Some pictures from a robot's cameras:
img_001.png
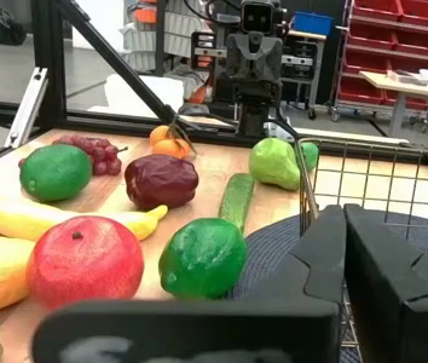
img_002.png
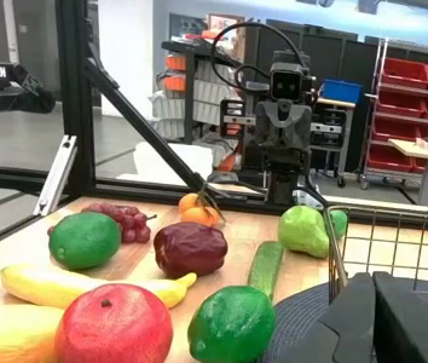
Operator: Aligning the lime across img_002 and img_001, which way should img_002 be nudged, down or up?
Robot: Up.
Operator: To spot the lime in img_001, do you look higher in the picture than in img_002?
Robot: Yes.
